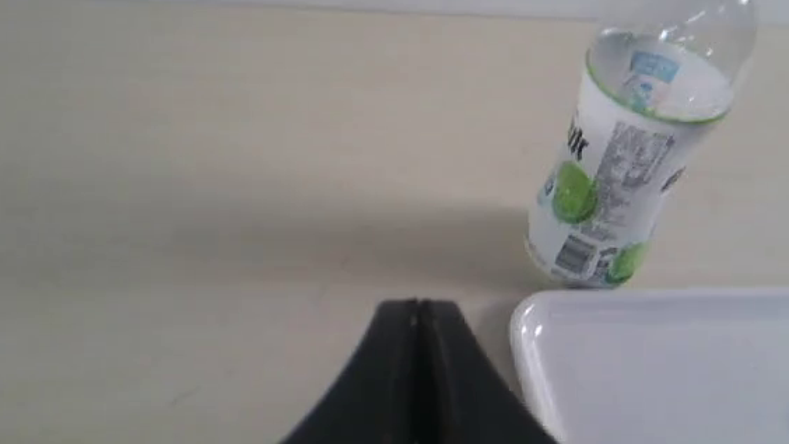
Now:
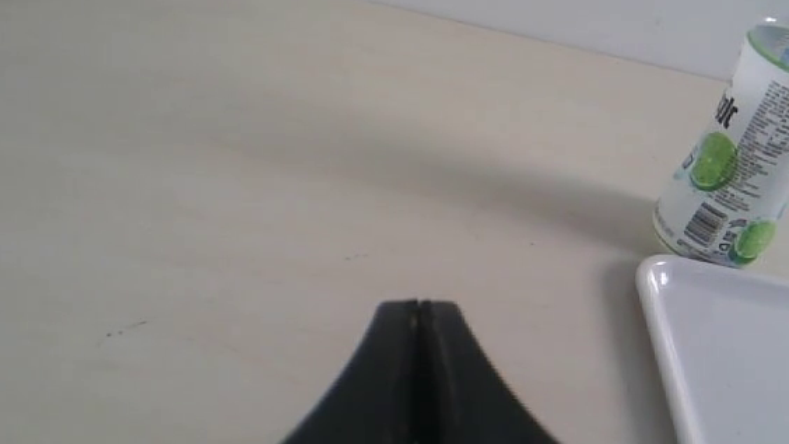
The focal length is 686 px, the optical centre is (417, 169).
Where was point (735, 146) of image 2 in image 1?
[591, 180]
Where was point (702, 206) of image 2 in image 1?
[570, 238]
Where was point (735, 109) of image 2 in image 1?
[585, 142]
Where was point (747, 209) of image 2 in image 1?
[616, 238]
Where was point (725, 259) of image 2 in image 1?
[601, 282]
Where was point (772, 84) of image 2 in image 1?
[619, 123]
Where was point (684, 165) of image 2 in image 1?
[546, 189]
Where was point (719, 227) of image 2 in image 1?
[590, 257]
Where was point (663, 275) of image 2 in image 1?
[536, 322]
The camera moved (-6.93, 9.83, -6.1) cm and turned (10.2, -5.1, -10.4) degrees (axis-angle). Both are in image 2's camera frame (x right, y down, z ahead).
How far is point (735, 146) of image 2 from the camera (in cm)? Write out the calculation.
Same point in image 1: (591, 180)
Lens distortion: small
Without the rotation = (591, 180) rotated by (-10.2, 5.1, 10.4) degrees = (646, 344)
Shift in y = 344 - 146 = 198 px
Pixels from centre = 344 - 169 = 175 px
Depth = (focal length * move down - pixels from centre * move ahead) / shift = (686 * 9.83 - 175 * (-6.1)) / 198 = (6743.38 - (-1067.5)) / 198 = 7810.88 / 198 = 39.4 cm
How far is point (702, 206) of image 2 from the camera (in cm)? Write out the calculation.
Same point in image 1: (570, 238)
Lens distortion: small
Without the rotation = (570, 238) rotated by (-10.2, 5.1, 10.4) degrees = (615, 402)
Shift in y = 402 - 206 = 196 px
Pixels from centre = 402 - 169 = 233 px
Depth = (focal length * move down - pixels from centre * move ahead) / shift = (686 * 9.83 - 233 * (-6.1)) / 196 = (6743.38 - (-1421.3)) / 196 = 8164.68 / 196 = 41.7 cm
